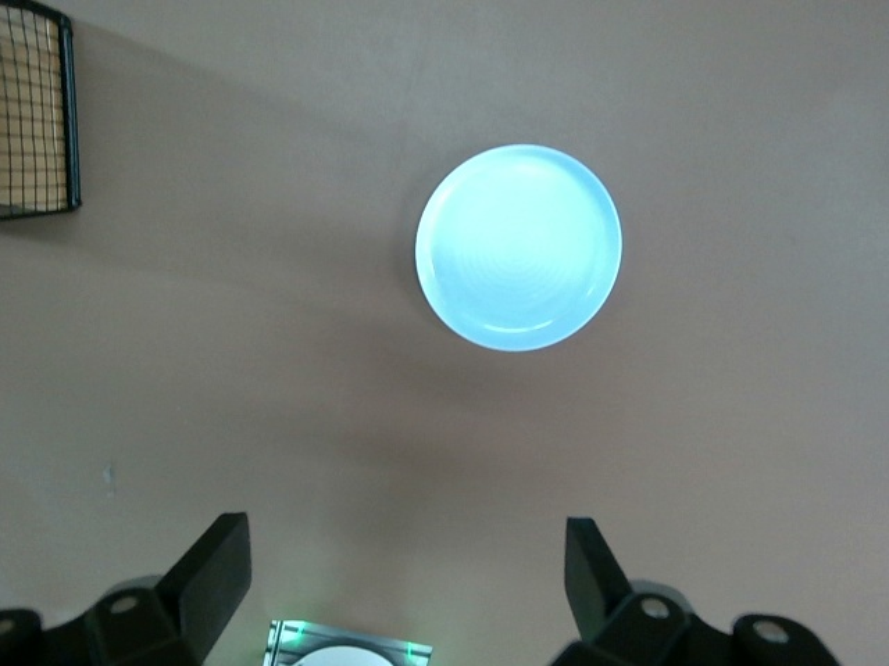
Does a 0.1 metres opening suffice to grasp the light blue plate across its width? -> No
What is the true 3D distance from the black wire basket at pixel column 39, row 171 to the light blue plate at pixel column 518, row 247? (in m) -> 0.407 metres
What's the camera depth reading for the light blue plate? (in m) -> 0.496 metres
